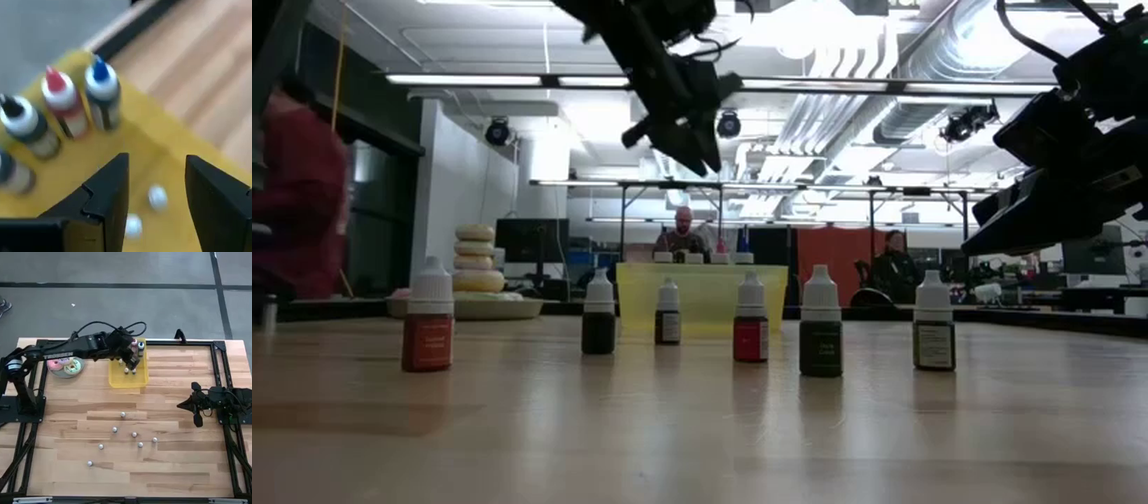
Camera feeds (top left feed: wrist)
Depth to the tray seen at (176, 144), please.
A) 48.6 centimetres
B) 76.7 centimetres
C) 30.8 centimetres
C
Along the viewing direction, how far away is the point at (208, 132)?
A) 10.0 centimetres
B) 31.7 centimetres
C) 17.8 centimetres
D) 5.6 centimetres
B
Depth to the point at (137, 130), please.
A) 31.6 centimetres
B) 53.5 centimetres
A
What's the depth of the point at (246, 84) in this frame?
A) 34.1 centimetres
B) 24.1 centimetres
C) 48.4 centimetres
A
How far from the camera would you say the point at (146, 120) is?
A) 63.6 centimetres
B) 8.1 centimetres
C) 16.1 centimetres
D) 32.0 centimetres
D
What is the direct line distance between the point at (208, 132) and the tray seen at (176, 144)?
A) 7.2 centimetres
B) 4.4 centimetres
B
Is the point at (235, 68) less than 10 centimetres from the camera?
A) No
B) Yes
A
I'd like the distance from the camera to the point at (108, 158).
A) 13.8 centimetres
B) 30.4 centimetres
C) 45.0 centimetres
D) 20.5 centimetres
B
